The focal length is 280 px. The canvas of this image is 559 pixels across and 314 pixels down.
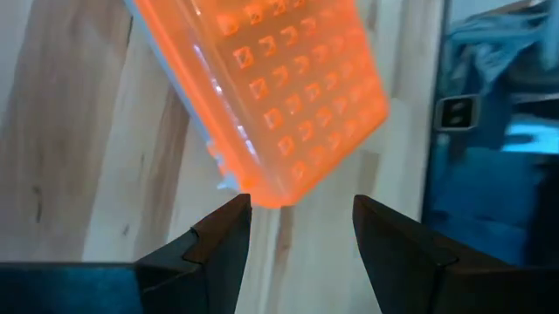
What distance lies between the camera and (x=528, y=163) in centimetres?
32.3

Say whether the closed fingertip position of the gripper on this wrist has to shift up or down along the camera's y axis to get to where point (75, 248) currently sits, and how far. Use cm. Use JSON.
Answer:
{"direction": "down", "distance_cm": 3.0}

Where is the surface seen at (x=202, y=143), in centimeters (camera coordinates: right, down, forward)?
(-5.5, -1.1, 19.5)

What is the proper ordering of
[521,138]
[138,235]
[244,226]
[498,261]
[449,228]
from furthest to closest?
[449,228]
[521,138]
[138,235]
[244,226]
[498,261]

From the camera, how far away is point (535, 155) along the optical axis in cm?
32.0

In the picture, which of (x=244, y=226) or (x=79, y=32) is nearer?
(x=244, y=226)

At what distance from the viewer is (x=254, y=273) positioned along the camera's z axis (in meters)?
0.224

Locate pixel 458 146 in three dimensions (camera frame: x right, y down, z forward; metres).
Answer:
(0.227, -0.018, 0.361)

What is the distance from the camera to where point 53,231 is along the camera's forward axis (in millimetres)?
149

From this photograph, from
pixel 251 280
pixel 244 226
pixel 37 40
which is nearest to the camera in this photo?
pixel 244 226

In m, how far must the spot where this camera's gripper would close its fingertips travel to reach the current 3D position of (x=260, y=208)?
0.120

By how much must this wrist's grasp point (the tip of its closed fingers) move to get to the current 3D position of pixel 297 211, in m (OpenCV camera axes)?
(0.004, 0.026, 0.138)

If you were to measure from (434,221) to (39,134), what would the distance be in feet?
1.389

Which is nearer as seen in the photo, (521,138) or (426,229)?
(426,229)

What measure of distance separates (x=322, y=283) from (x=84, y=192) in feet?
0.694

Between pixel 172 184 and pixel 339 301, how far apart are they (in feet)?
0.680

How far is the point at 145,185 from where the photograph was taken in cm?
17.5

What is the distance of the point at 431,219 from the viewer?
0.386m

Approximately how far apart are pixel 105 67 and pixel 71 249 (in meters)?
0.104

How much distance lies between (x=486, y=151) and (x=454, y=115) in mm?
57

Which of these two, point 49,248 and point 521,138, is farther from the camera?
point 521,138

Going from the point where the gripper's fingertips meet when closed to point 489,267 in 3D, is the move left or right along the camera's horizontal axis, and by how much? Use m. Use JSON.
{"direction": "right", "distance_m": 0.033}

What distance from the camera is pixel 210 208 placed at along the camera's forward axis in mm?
200

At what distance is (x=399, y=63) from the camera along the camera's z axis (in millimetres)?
335

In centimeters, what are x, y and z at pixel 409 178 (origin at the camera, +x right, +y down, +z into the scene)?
(16.1, 2.3, 35.6)

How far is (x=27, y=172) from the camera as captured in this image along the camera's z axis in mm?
142

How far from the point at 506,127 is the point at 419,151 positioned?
99 mm
